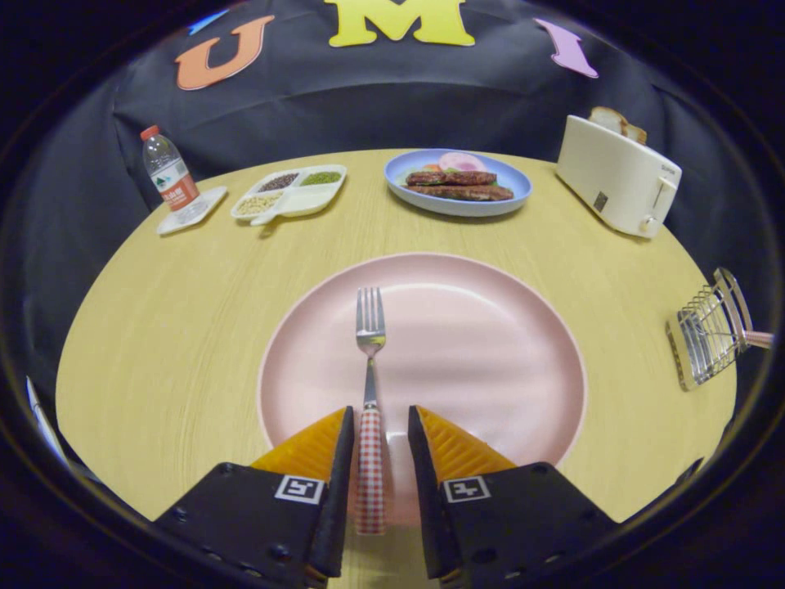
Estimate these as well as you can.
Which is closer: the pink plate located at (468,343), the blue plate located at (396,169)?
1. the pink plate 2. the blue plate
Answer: 1. the pink plate
